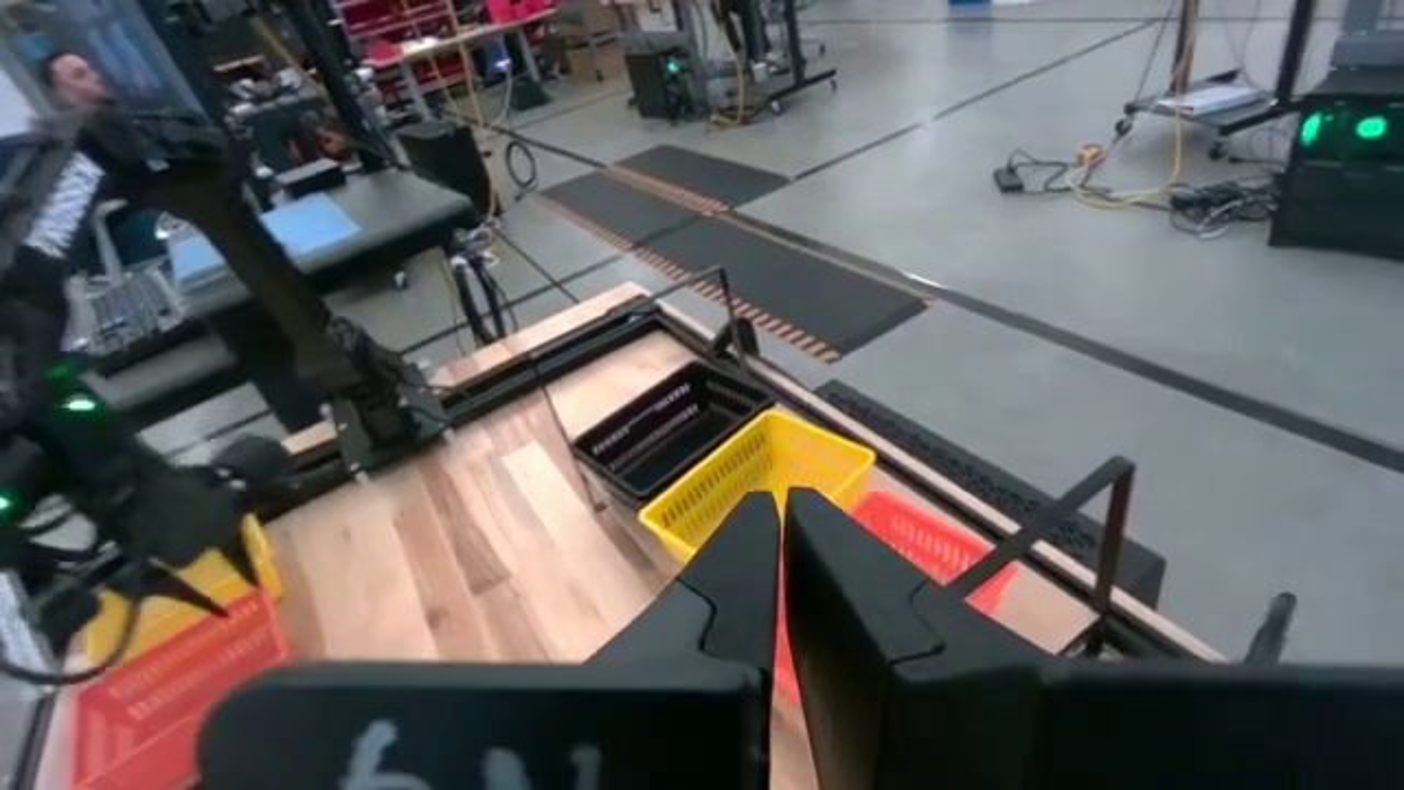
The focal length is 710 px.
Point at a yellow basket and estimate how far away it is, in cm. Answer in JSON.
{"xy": [782, 457], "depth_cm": 60.1}
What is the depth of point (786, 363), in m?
2.455
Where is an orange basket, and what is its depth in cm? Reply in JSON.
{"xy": [143, 705], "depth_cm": 59.1}
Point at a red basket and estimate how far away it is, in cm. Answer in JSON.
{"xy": [937, 547], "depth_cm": 46.5}
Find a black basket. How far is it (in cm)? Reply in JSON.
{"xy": [661, 435], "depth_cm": 70.3}
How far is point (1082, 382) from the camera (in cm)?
203.5
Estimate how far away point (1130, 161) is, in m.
3.178
